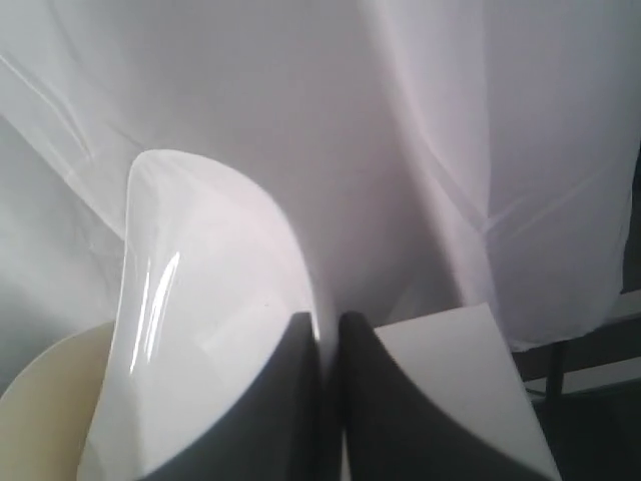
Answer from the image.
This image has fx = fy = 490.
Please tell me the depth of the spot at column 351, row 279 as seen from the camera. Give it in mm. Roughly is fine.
491 millimeters
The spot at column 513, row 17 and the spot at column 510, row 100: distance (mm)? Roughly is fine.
62 millimeters
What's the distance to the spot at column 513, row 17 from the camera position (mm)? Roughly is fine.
345 millimeters
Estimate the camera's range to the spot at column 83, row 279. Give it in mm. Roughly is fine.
457 millimeters
